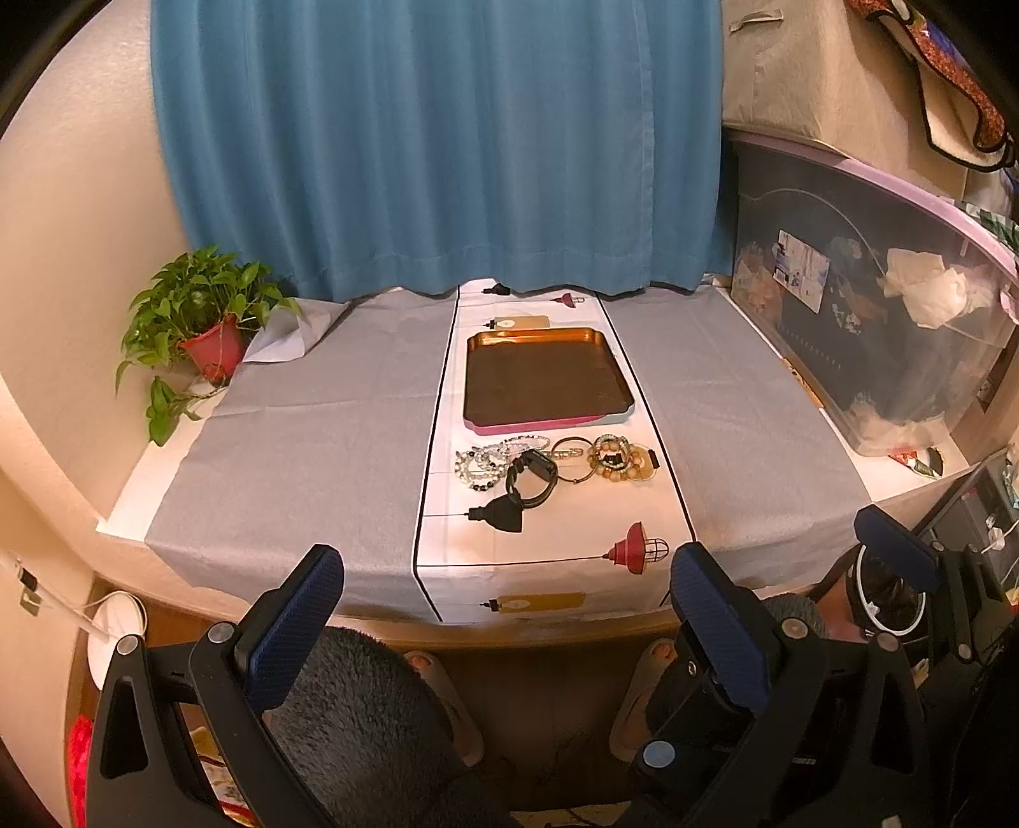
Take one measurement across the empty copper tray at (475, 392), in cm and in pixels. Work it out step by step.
Real span ≈ 26.3 cm
Edges: (465, 384), (621, 373)
Span in the image = √((621 − 465)² + (384 − 373)²) = 156 px
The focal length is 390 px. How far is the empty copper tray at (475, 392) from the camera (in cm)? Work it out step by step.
Distance = focal length × real span ÷ span in the image = 390 × 26.3 ÷ 156 = 65.8 cm
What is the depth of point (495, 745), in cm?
63.8
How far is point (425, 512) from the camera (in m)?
0.466
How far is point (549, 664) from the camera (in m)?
0.770
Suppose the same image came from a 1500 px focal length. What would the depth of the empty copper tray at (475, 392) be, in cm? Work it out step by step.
Distance = focal length × real span ÷ span in the image = 1500 × 26.3 ÷ 156 = 252.9 cm
